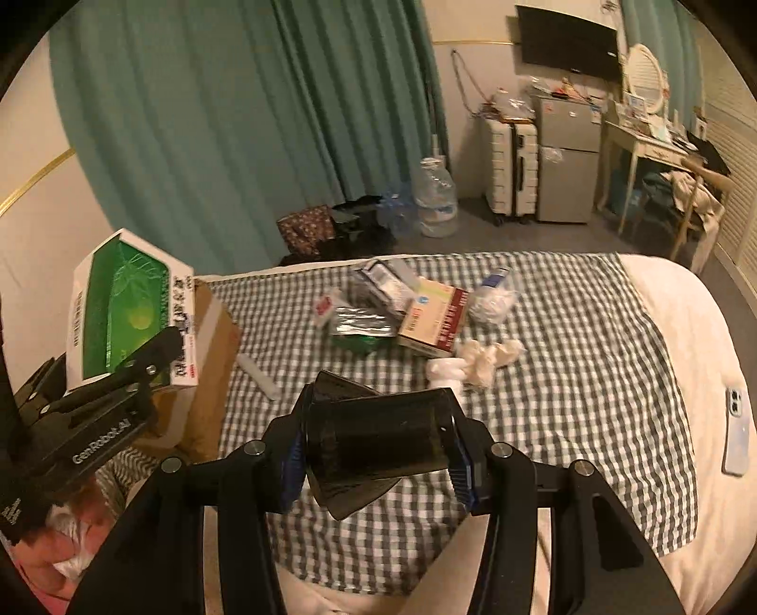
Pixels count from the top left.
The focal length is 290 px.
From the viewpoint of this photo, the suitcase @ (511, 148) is 116.0 cm away.
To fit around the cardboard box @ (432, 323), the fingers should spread 7.0 cm.
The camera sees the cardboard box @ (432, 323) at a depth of 35.9 cm.
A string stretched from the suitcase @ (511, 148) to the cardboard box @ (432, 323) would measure 130.8 cm.
